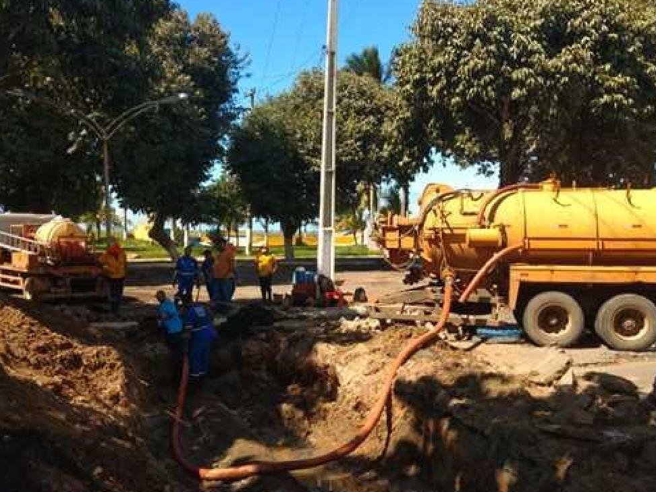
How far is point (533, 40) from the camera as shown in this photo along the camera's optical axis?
20147 mm

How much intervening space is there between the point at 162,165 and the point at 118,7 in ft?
47.6

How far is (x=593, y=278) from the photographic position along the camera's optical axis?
12208mm

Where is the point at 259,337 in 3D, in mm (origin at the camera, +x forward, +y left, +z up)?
(13887, 1273, -1691)

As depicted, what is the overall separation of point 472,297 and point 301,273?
687 cm

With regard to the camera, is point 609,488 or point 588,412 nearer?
point 609,488

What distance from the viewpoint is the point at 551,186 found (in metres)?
12.9

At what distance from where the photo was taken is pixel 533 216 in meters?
12.5

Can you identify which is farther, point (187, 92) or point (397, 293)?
point (187, 92)

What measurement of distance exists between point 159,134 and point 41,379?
68.5 ft

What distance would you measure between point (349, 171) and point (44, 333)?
27.7 metres

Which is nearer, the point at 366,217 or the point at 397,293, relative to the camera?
the point at 397,293

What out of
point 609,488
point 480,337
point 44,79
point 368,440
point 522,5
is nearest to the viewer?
point 609,488

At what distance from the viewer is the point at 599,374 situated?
29.0ft

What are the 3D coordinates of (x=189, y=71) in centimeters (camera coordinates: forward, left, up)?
(3240, 602, 755)

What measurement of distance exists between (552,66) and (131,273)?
20.2 m

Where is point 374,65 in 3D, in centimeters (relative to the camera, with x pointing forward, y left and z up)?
(4876, -299, 1174)

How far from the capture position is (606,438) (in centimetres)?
695

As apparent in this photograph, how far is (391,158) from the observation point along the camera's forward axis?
24.9 m

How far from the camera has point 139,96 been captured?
67.8 feet

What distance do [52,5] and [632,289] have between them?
11.3 metres

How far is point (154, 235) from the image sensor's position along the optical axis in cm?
3269

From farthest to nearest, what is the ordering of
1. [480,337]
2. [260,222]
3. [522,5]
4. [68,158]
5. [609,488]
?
1. [260,222]
2. [68,158]
3. [522,5]
4. [480,337]
5. [609,488]
